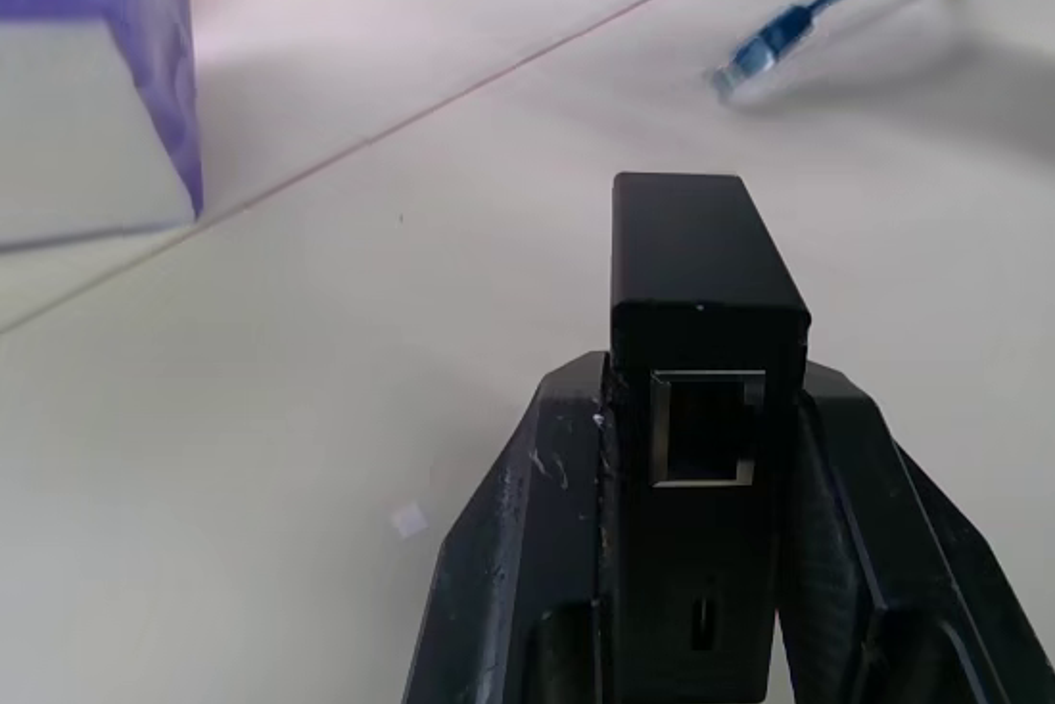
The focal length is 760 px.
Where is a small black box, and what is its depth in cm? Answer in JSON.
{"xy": [703, 428], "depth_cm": 7.8}
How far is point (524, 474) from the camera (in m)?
0.069
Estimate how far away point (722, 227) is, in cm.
9.4
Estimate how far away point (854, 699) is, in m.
0.063
